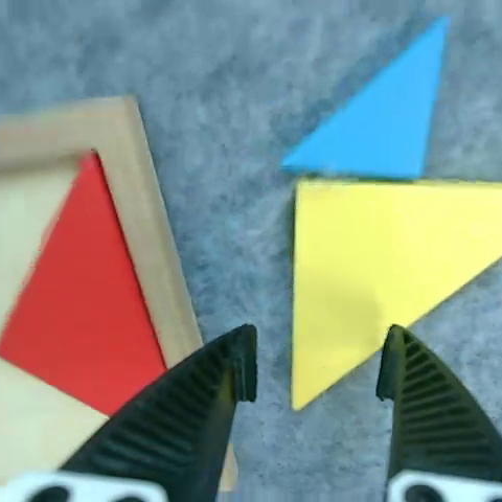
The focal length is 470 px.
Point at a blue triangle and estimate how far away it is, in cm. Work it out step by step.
Position in the image: (375, 138)
Edge pixels: (363, 89), (425, 160)
Span in pixels = √((425 - 363)² + (160 - 89)²) = 94 px
Real span ≈ 2.2 cm
Distance = focal length × real span / span in pixels = 470 × 2.2 / 94 = 11.0 cm
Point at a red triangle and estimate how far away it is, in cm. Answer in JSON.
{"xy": [78, 332], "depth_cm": 13.1}
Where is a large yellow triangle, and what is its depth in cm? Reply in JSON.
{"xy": [385, 250], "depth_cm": 12.2}
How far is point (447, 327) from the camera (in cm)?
13.7
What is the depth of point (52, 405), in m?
0.151
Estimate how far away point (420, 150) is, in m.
0.110
